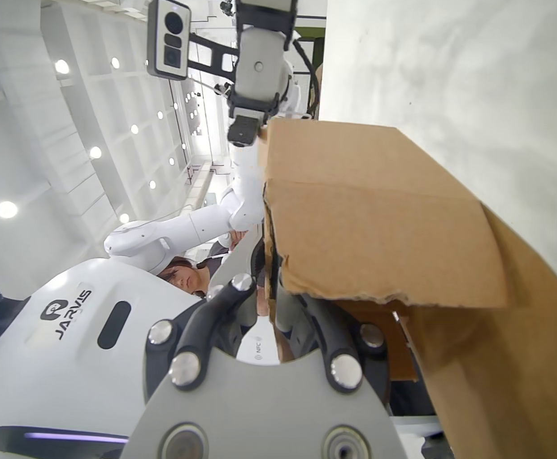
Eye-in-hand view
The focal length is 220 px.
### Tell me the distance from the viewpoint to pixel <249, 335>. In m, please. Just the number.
0.38

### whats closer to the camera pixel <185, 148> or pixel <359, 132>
pixel <359, 132>

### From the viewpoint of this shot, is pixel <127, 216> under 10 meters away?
yes

